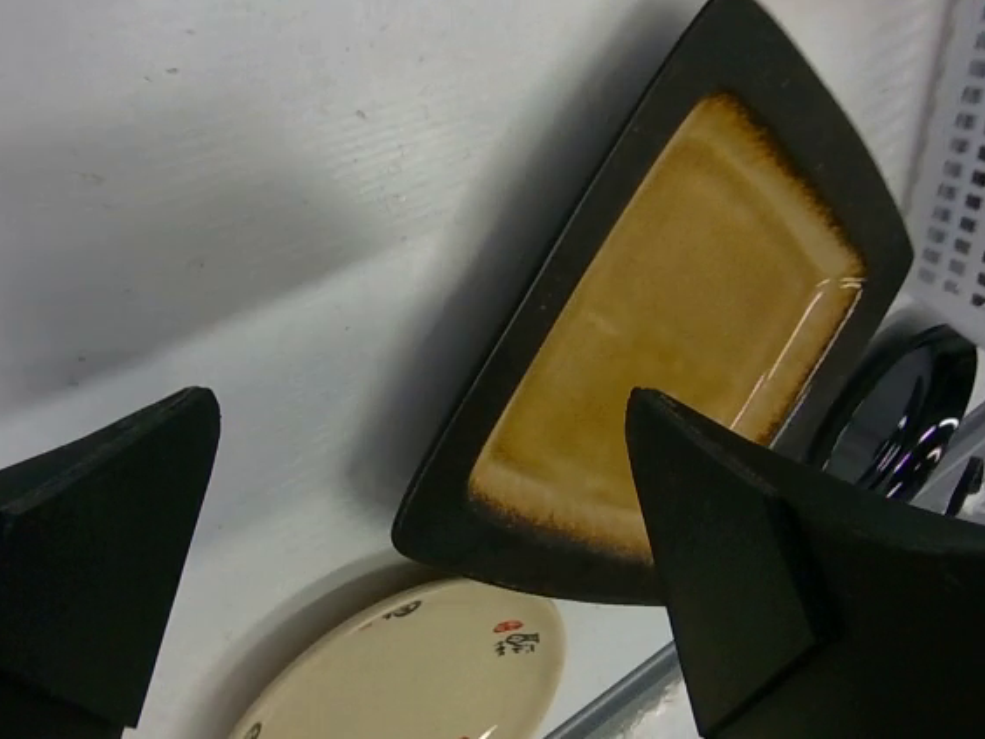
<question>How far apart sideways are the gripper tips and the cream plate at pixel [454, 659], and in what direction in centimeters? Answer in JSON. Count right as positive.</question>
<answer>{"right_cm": 0.9}</answer>
